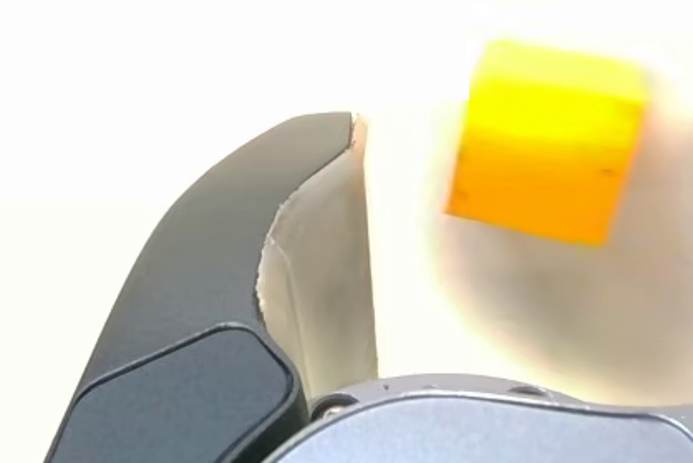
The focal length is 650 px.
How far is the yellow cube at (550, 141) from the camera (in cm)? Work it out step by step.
Physical size ~ 3.8 cm
Edges: (465, 122), (633, 160)
Size in pixels = sqrt((633 - 465)**2 + (160 - 122)**2) = 172 px
Depth = focal length * physical size / size in pixels = 650 * 3.8 / 172 = 14.4 cm
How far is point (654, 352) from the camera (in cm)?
20.2
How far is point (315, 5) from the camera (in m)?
0.19
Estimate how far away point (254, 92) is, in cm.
20.8
